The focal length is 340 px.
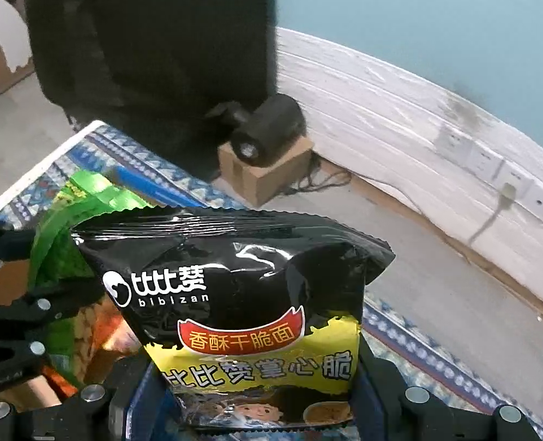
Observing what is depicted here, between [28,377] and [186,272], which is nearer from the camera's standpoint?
[186,272]

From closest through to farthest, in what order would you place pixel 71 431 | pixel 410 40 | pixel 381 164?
pixel 71 431 < pixel 410 40 < pixel 381 164

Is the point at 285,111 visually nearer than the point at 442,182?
No

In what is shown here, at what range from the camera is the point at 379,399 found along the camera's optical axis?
7.2 cm

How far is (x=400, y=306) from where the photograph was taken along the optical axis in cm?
77.4

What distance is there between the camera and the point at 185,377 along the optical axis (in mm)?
87

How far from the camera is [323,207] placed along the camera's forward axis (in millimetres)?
963

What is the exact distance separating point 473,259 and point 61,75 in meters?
1.163

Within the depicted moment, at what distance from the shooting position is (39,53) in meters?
0.575

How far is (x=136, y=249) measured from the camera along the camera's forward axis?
0.246 feet

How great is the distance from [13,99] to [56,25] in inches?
66.98

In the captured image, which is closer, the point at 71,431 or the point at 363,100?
the point at 71,431

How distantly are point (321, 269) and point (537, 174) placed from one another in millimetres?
777

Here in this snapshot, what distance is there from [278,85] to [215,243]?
983mm

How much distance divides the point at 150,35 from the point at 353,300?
691 mm

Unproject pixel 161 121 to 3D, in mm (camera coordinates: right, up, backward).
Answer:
(-257, 237, -743)

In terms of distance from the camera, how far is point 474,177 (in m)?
0.712

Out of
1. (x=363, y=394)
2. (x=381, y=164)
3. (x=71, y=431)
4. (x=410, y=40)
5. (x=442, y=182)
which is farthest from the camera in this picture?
(x=381, y=164)

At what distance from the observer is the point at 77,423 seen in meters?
0.056

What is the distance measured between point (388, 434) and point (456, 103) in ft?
2.490

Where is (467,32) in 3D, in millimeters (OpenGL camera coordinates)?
(395, 385, -515)

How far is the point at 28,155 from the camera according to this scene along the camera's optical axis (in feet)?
3.969

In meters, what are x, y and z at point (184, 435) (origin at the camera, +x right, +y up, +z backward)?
(-0.084, -0.209, -0.272)
